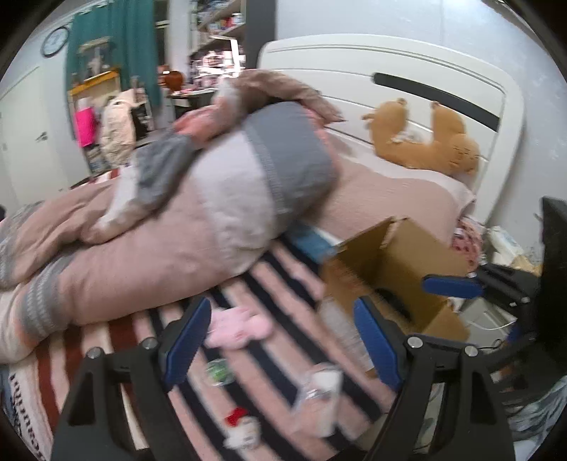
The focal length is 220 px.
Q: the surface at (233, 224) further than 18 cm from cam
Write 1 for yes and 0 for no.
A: 1
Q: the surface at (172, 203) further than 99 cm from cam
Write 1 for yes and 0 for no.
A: 0
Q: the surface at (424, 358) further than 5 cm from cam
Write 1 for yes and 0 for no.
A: 1
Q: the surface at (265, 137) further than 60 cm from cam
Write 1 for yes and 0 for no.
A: 0
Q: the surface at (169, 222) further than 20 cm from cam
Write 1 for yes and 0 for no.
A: 1
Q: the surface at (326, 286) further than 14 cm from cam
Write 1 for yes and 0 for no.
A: 1
